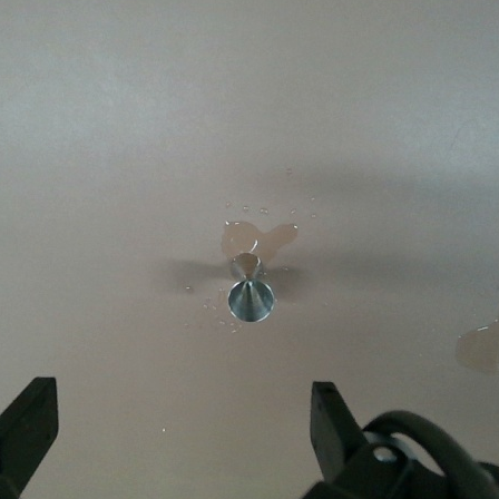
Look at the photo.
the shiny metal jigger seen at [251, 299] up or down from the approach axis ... down
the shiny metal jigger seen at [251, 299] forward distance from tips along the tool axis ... 29.2 centimeters
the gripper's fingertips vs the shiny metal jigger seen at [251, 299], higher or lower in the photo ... lower
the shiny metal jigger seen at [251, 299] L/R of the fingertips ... right
